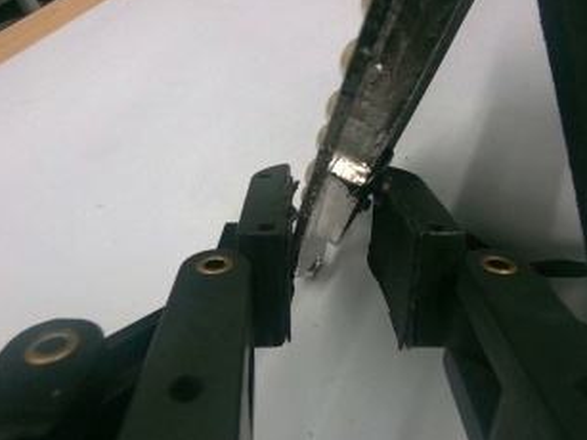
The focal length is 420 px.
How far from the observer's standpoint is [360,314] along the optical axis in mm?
149

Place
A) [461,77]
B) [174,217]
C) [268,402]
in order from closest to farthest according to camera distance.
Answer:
[268,402], [174,217], [461,77]

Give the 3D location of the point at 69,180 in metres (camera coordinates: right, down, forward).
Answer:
(-0.112, -0.020, 0.211)

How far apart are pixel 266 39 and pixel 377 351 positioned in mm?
221

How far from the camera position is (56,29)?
35.2 centimetres

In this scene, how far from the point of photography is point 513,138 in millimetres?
194

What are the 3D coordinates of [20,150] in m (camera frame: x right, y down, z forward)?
(-0.149, -0.038, 0.231)

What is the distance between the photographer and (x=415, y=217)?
0.280 ft

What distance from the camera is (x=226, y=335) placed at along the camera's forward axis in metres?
0.061

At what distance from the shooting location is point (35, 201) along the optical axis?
0.669 ft

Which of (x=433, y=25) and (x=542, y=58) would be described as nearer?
(x=433, y=25)

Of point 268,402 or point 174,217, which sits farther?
point 174,217

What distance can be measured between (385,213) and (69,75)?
0.263m

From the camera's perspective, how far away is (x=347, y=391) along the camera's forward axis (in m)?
0.133

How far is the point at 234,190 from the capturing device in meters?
0.194

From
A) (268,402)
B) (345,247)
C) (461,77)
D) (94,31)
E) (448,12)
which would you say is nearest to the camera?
(448,12)

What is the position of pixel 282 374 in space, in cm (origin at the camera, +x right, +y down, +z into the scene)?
(-0.4, 5.2, 13.9)

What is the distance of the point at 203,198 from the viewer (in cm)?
19.3

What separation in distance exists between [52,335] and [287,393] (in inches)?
3.49

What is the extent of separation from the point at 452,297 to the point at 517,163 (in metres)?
0.130

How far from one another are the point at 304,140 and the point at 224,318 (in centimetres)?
15.7

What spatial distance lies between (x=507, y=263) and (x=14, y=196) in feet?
0.728

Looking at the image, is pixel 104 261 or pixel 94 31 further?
pixel 94 31
